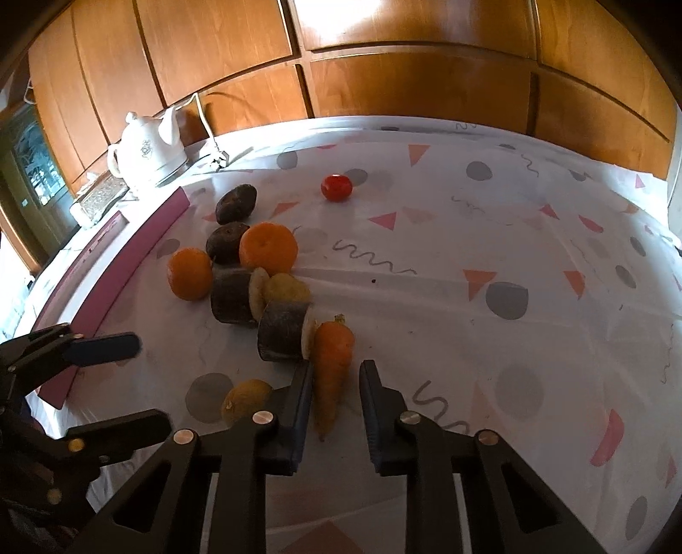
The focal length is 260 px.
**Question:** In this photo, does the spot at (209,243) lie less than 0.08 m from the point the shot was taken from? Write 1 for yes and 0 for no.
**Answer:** 0

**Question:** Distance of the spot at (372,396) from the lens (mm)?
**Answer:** 91 mm

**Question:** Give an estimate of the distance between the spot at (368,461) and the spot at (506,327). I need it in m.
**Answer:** 0.106 m

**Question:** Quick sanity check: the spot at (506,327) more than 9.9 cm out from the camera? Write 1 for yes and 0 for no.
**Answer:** 1

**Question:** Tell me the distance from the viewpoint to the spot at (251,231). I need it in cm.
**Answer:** 17.0 cm

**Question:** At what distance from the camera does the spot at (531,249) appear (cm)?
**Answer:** 16.3 cm

